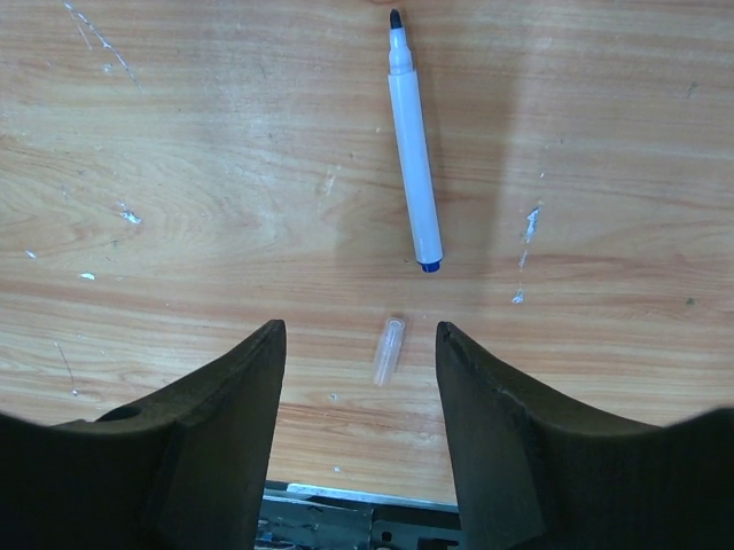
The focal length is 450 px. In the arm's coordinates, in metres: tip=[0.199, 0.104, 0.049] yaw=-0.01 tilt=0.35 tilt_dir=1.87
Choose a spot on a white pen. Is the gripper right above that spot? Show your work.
White pen: at (404, 77)
Where the gripper would land: (358, 272)
Error right in the picture ≈ 0.015 m
Error up in the picture ≈ 0.075 m
Picture right, in the arm's axes = (cos(yaw), sin(yaw)) = (cos(-0.01), sin(-0.01)) = (1.000, -0.010)
Picture up, in the arm's axes = (-sin(yaw), cos(yaw)) = (0.010, 1.000)
Move = error right × picture right + error up × picture up = 0.015 × (1.000, -0.010) + 0.075 × (0.010, 1.000) = (0.016, 0.075) m
Target = tip + move = (0.199, 0.104) + (0.016, 0.075) = (0.215, 0.179) m
Distance to move = √(0.016² + 0.075²) = 0.077 m
Lined up (within 0.02 m)? 0.077 ≥ 0.02, so no
